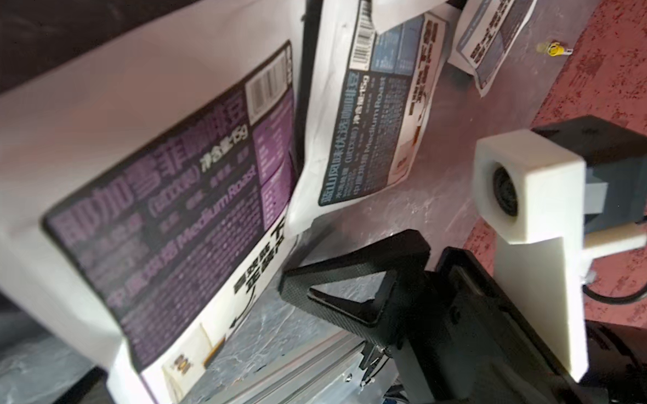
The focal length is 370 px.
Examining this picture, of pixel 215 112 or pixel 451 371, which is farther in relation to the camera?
pixel 451 371

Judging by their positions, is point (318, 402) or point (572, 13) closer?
point (318, 402)

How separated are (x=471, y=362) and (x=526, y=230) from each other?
6.8 centimetres

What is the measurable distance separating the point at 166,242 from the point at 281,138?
0.05m

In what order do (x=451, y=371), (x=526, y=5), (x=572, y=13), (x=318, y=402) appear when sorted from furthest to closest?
(x=572, y=13)
(x=318, y=402)
(x=526, y=5)
(x=451, y=371)

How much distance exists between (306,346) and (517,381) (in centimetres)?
20.5

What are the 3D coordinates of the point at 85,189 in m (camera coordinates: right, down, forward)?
(-0.043, -0.002, 0.064)

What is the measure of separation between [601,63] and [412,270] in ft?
2.20

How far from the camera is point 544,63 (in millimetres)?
484

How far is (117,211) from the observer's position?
0.07 m

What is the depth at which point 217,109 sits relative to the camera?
8.5 cm

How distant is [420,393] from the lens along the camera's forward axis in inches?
7.83

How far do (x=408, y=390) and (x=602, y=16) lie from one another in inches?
28.90

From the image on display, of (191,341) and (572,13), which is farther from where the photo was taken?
(572,13)

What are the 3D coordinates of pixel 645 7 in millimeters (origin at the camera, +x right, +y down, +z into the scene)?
(523, -300, 624)

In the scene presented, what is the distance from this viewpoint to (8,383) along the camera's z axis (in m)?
0.10

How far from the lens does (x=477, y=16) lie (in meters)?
0.20

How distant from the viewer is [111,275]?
74 mm

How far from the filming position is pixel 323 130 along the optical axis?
137mm

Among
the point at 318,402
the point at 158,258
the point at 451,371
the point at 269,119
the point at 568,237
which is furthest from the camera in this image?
the point at 318,402

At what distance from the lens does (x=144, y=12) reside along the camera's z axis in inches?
3.02

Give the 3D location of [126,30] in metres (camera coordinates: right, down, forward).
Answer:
(-0.043, -0.035, 0.076)

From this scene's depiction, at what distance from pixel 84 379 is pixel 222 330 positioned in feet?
0.17
